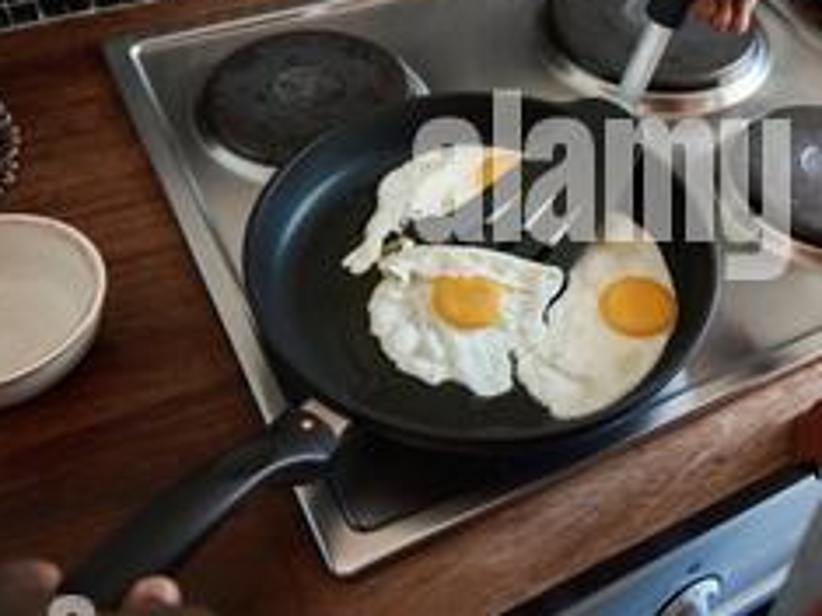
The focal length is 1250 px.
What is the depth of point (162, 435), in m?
0.635
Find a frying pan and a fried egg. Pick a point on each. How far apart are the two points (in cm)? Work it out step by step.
Frying pan: at (351, 355), depth ≈ 68.5 cm
Fried egg: at (603, 323), depth ≈ 71.7 cm
Gap in the image plane ≈ 13.9 cm
Depth gap = 71.7 − 68.5 = 3.2 cm
Straight-line distance = √(gap in the image plane² + depth gap²) = √(13.9² + 3.2²) = 14.3 cm
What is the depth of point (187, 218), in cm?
73.6
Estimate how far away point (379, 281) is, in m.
0.722
